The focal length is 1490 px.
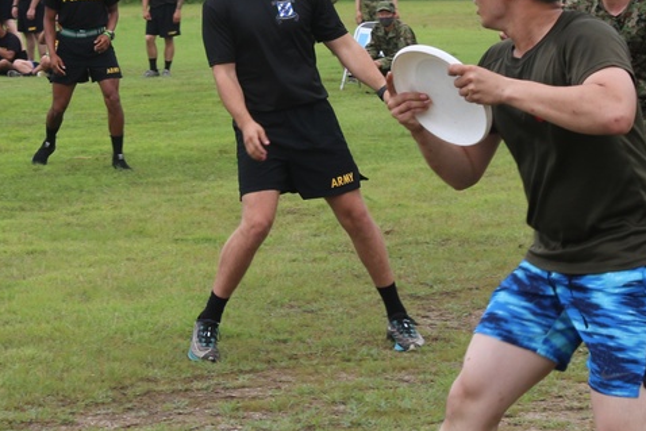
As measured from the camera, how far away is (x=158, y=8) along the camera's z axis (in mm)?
22556

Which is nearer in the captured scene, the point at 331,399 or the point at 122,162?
the point at 331,399

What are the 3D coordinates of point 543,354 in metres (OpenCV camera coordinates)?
(0.63, 0.39, 4.21)

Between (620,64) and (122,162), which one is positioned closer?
(620,64)

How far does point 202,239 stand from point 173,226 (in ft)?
1.88

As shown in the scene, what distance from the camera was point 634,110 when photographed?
12.9 feet

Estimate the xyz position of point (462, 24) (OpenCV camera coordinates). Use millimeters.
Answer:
(3022, -4115, 32197)

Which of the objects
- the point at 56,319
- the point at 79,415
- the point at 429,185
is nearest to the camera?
the point at 79,415

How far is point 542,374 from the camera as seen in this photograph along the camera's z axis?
424 centimetres

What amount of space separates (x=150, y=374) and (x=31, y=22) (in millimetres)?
16337

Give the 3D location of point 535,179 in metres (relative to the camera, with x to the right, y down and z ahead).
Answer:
(0.60, -0.10, 4.23)

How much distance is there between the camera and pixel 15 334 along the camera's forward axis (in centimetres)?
787

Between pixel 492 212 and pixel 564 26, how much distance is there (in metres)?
6.97

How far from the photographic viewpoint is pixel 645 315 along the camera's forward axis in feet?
13.4

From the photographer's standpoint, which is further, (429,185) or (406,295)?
(429,185)

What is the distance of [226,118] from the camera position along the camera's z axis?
17.4 m

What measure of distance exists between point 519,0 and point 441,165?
1.88 ft

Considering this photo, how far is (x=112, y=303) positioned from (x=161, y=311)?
38 cm

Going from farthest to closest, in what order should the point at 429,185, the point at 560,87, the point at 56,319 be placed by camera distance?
the point at 429,185 > the point at 56,319 > the point at 560,87

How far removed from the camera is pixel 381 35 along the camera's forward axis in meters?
7.81

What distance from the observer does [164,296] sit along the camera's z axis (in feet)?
28.5

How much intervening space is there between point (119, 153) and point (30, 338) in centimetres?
607

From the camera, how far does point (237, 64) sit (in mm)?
7419
